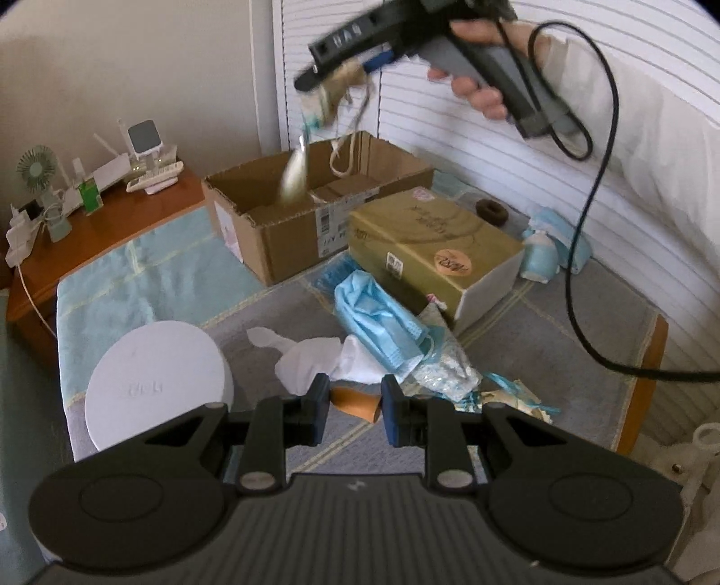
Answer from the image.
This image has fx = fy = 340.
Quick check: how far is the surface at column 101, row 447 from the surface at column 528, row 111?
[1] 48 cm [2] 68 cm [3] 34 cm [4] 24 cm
3
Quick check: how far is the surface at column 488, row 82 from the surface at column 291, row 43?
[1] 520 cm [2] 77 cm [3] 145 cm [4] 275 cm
2
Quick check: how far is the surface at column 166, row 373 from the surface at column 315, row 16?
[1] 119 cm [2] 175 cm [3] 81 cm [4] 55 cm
3
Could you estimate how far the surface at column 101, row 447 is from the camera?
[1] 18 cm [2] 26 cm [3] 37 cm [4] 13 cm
4
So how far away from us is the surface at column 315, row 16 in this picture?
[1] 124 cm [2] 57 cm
2
